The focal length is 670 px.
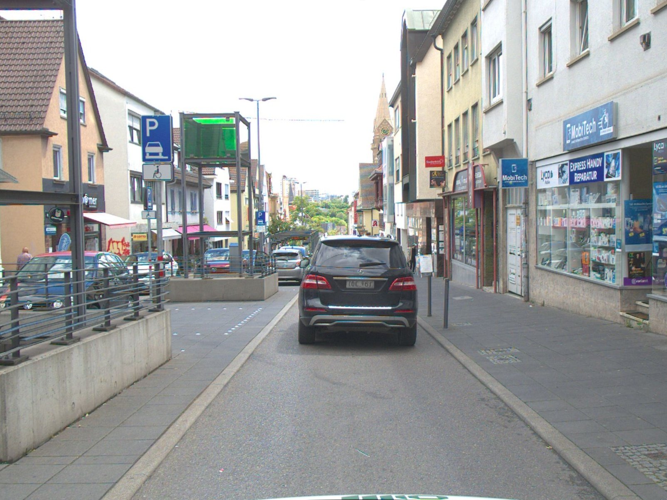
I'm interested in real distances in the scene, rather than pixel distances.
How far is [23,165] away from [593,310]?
2423cm

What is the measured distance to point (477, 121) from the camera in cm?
2332

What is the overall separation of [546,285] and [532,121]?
386 centimetres

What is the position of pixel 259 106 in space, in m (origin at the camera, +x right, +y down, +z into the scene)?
(-3.48, -6.47, 31.81)

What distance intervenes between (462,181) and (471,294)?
5.31 metres

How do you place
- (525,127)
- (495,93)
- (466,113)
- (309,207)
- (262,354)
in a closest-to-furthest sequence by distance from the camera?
1. (262,354)
2. (525,127)
3. (495,93)
4. (466,113)
5. (309,207)

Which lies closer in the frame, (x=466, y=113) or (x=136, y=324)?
(x=136, y=324)

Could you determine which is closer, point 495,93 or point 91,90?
point 495,93

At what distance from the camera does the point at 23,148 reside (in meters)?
28.5

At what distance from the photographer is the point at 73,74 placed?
7991 mm

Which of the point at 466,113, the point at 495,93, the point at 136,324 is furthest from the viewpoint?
the point at 466,113

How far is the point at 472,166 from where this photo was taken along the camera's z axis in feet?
72.5

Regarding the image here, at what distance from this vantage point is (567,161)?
45.9 feet

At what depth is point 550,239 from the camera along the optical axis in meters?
16.2

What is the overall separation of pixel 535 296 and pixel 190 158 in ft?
36.1

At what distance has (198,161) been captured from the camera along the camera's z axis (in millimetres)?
20767

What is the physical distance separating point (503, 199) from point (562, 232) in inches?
176

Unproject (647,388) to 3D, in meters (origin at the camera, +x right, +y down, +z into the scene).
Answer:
(3.22, 1.36, 6.80)

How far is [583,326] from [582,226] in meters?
2.71

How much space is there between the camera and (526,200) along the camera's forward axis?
16670 millimetres

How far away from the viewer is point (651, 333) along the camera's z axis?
1013cm

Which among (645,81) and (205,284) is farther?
(205,284)

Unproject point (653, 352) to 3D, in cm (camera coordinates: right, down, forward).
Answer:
(416, 127, 863)
